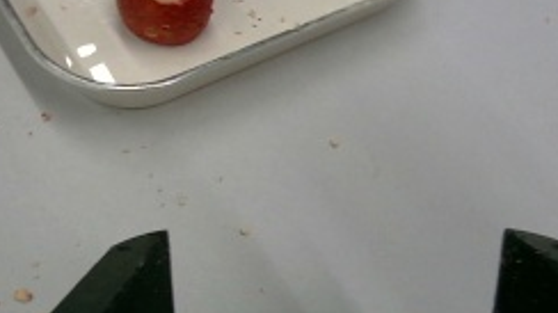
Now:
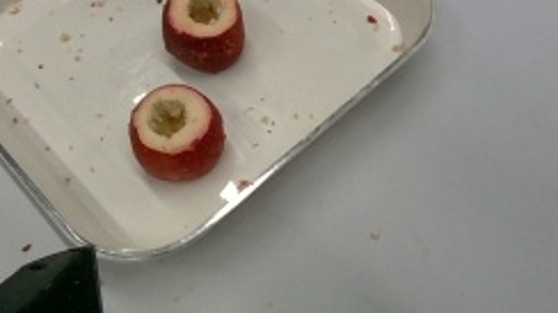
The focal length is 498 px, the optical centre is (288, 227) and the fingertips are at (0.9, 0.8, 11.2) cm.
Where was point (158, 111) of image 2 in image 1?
out of view
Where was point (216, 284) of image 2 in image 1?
[169, 147]
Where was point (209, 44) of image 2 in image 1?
out of view
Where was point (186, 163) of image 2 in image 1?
[170, 19]
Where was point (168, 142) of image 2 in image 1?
out of view
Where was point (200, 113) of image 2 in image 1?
out of view
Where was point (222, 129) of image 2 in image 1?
[212, 2]
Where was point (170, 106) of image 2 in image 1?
out of view
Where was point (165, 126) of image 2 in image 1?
out of view
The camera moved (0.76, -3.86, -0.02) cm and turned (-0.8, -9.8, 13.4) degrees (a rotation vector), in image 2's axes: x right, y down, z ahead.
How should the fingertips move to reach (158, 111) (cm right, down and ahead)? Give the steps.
Same point in image 1: out of view, so can't triangulate
Depth by eye: about 16.1 cm
Right of the camera = (x - centre x) * depth / focal length = (158 - 288) * 16.1 / 498 = -4.2 cm
Down from the camera = (y - centre y) * depth / focal length = (111 - 227) * 16.1 / 498 = -3.8 cm
Offset = (right, down, depth) - fingertips = (-4.2, -3.8, 16.1) - (0.9, 0.8, 11.2) = (-5.1, -4.6, 4.9) cm
Between the fingers? no
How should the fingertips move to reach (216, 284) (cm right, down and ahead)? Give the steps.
Same point in image 1: (169, 147)
Lens distortion: small
Without the rotation = (169, 147) rotated by (0.8, 9.8, -13.4) degrees = (240, 162)
Parallax in y = 162 - 284 = -122 px
Pixels from centre = 162 - 227 = -65 px
Depth = (focal length * move down - pixels from centre * move ahead) / parallax = (498 * (-3.86) - (-65) * (-0.02)) / (-122) = (-1922.28 - 1.3) / (-122) = -1923.58 / (-122) = 15.8 cm
Right of the camera = (x - centre x) * depth / focal length = (216 - 288) * 15.8 / 498 = -2.3 cm
Down from the camera = (y - centre y) * depth / focal length = (284 - 227) * 15.8 / 498 = 1.8 cm
Offset = (right, down, depth) - fingertips = (-2.3, 1.8, 15.8) - (0.9, 0.8, 11.2) = (-3.2, 1.0, 4.6) cm
Between the fingers? no
